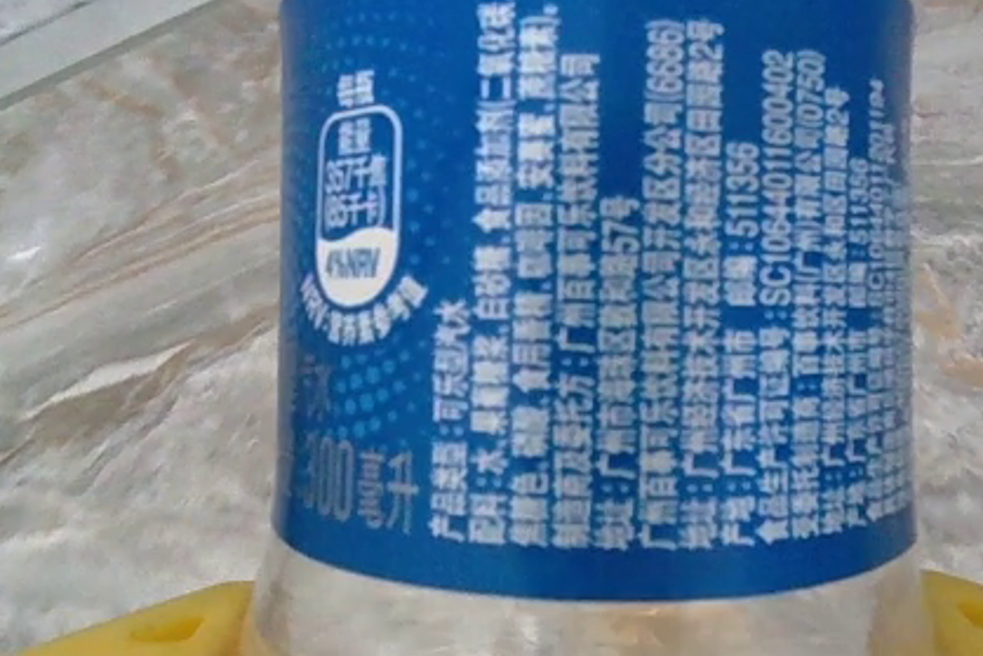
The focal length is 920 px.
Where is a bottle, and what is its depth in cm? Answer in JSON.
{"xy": [586, 596], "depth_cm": 6.3}
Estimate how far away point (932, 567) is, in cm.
21.8
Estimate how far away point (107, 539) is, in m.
0.287
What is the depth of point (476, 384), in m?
0.065
